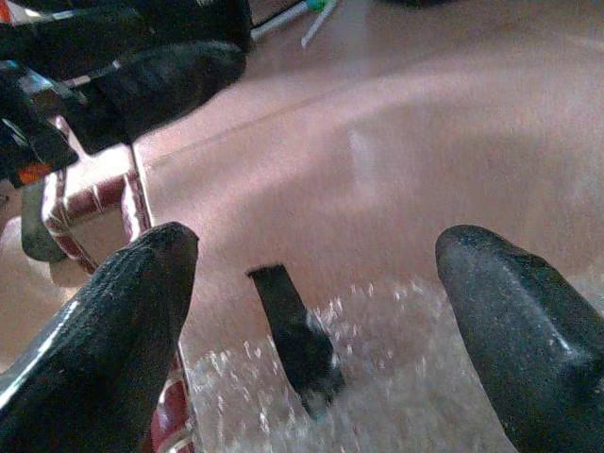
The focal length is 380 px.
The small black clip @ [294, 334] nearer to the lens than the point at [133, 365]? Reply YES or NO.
NO

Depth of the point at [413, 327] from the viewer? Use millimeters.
About 111 mm from the camera.

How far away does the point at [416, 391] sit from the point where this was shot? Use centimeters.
Looks like 9.0 cm.

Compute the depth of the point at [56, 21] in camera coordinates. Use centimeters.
Close to 18.7 cm.

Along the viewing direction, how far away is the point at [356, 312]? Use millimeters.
129 mm, roughly.

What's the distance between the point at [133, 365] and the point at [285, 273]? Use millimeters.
They're about 95 mm apart.

